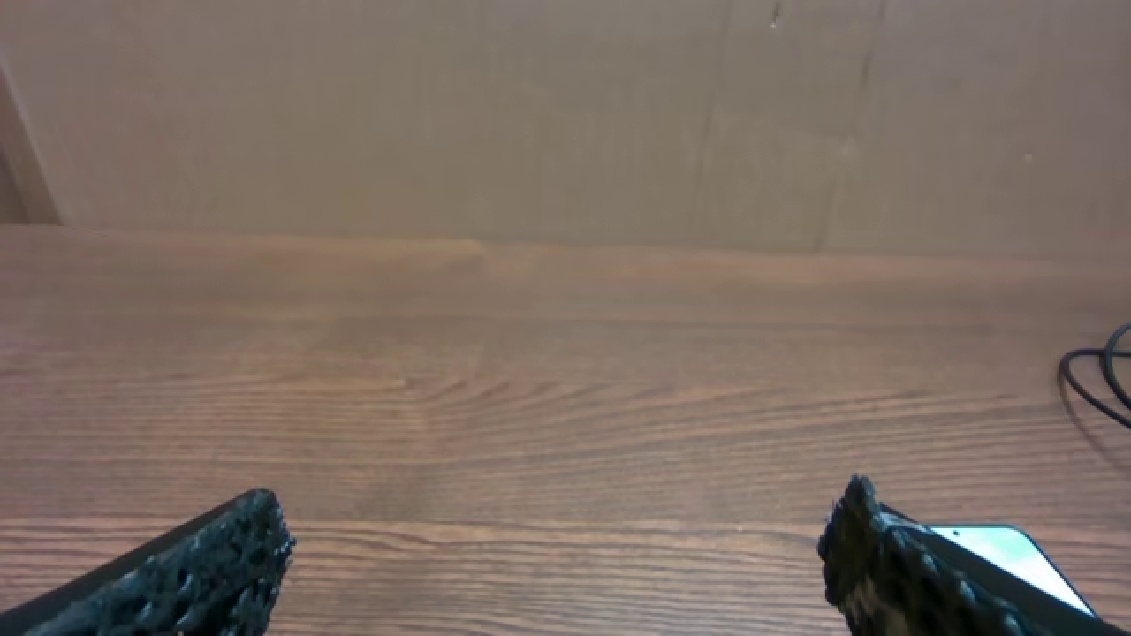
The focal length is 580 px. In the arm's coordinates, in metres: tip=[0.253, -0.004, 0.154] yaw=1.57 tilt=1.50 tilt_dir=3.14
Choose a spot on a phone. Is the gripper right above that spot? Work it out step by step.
Phone: pixel (999, 545)
Going straight down, the gripper lands: below the picture
Gap right in the picture: about 0.229 m
Gap up in the picture: about 0.125 m
Picture right, in the arm's axes = (cos(yaw), sin(yaw)) = (cos(1.57), sin(1.57)) = (0.001, 1.000)
Picture up, in the arm's axes = (-sin(yaw), cos(yaw)) = (-1.000, 0.001)
Move = gap right * picture right + gap up * picture up = 0.229 * (0.001, 1.000) + 0.125 * (-1.000, 0.001) = (-0.125, 0.229) m
New position = tip + move = (0.253, -0.004) + (-0.125, 0.229) = (0.128, 0.225) m
Length of the move = sqrt((-0.125)^2 + 0.229^2) = 0.261 m
Lined up (within 0.02 m)? 0.261 >= 0.02, so no
